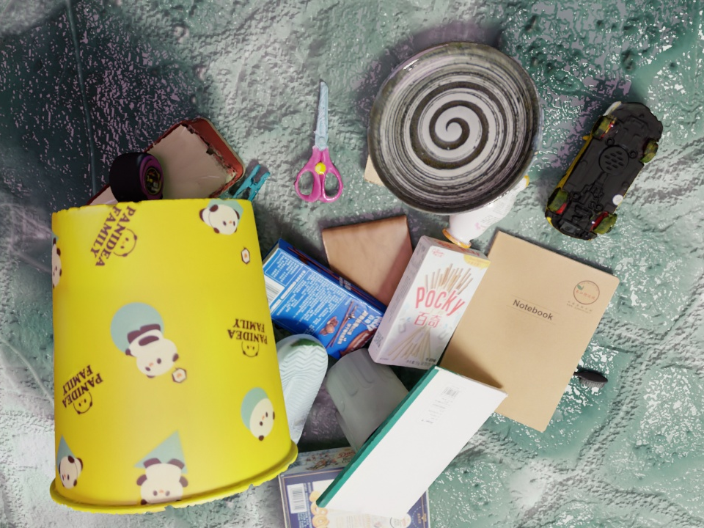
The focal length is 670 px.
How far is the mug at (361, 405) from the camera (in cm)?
79.2
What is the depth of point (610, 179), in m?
0.685
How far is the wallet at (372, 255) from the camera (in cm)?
78.7
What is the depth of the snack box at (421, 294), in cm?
76.9
